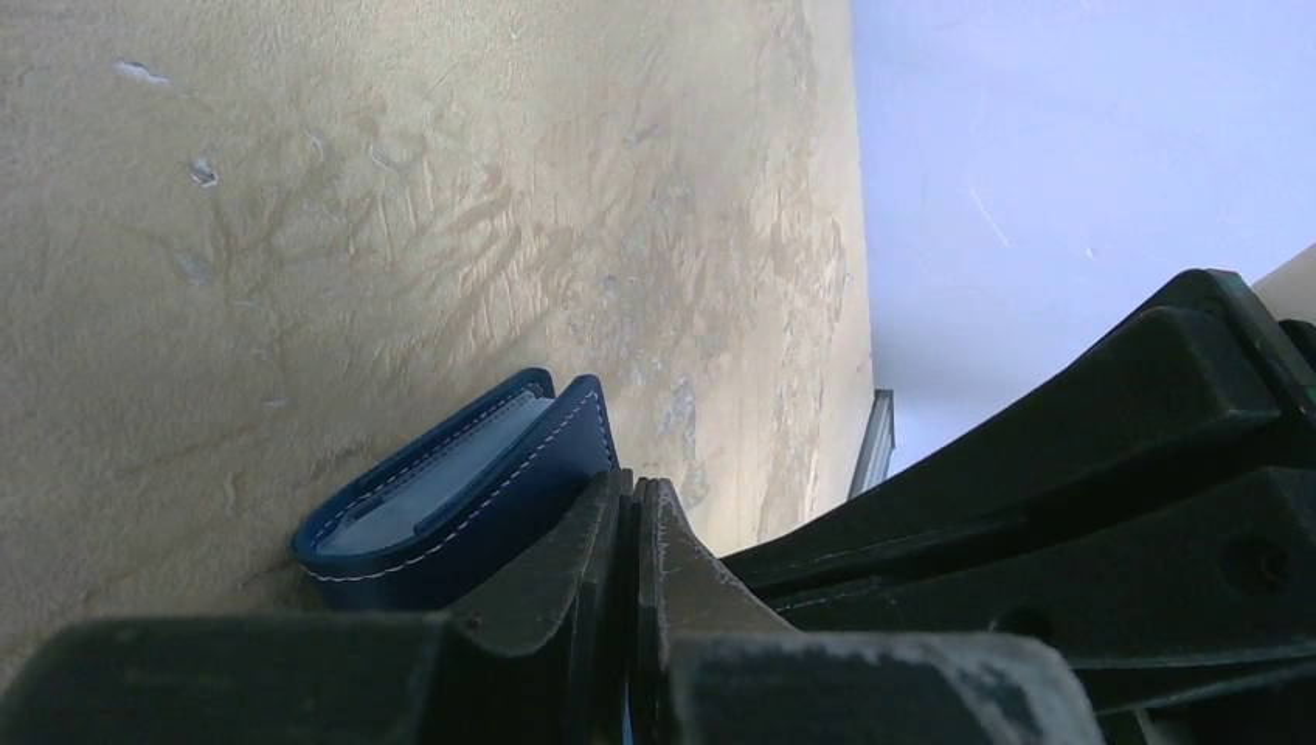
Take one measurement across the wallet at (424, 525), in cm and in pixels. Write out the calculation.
Physical size ≈ 6.2 cm
Edge pixels: (320, 595), (604, 408)
Size in the image = sqrt((604 - 320)^2 + (595 - 408)^2) = 340 px
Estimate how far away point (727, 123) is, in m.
0.27
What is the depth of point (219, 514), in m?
0.10
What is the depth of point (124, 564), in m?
0.09
